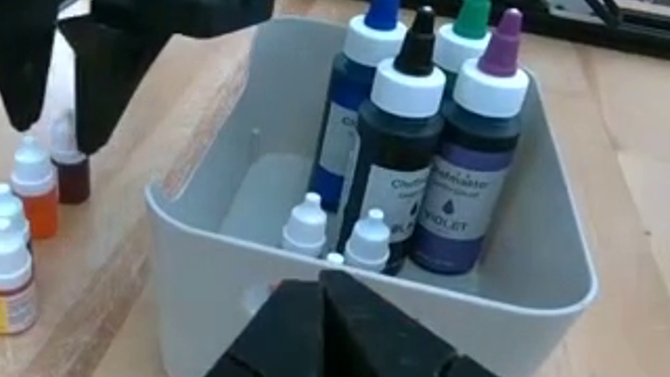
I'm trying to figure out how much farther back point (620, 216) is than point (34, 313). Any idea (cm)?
14.9
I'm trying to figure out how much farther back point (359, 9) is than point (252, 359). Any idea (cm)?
55.1
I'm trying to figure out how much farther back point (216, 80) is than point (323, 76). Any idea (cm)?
10.2
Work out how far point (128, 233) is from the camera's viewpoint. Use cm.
31.1
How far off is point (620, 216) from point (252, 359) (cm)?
36.7
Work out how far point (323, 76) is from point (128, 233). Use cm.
12.9
